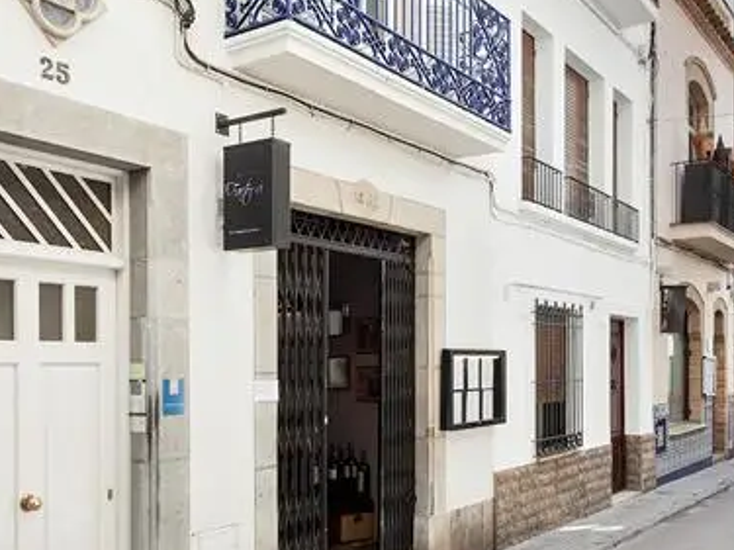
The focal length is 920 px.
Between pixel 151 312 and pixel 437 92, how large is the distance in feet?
10.0

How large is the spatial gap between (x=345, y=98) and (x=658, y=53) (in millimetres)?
9030

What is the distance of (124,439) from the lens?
5.66m

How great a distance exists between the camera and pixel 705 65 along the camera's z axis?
16.4 meters

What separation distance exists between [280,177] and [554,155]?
18.1 ft

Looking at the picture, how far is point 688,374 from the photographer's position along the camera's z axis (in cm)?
1664

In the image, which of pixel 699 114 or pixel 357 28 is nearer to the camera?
pixel 357 28

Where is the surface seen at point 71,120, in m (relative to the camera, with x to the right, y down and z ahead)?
(-1.60, -0.84, 5.12)

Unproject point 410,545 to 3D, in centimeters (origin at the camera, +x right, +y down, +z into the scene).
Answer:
(39, 239, 815)

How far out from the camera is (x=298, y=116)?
670cm

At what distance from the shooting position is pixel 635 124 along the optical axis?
12.7 metres

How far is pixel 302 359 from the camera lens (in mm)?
6989

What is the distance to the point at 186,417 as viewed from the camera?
578cm

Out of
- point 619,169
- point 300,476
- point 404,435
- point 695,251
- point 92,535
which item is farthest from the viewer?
point 695,251

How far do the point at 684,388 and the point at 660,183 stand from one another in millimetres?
4482

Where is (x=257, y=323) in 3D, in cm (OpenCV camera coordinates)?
(-74, 33, 634)

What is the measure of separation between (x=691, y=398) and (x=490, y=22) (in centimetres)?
1080

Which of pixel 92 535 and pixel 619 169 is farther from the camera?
pixel 619 169

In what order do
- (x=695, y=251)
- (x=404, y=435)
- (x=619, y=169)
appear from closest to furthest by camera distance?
(x=404, y=435) → (x=619, y=169) → (x=695, y=251)

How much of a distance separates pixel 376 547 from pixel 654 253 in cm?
748

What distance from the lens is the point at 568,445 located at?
10.7m

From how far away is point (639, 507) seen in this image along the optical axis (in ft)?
38.4

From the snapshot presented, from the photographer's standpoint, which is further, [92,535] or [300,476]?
[300,476]
